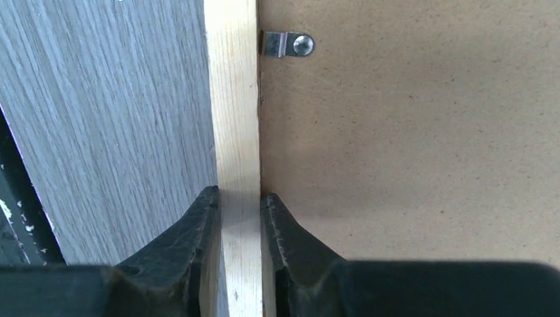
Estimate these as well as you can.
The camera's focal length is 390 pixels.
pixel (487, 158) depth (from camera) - 14.2 cm.
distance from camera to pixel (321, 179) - 14.8 cm.
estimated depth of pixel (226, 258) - 16.1 cm.
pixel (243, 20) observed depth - 11.0 cm.
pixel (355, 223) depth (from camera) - 15.8 cm.
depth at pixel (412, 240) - 16.2 cm.
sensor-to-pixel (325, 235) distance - 16.2 cm.
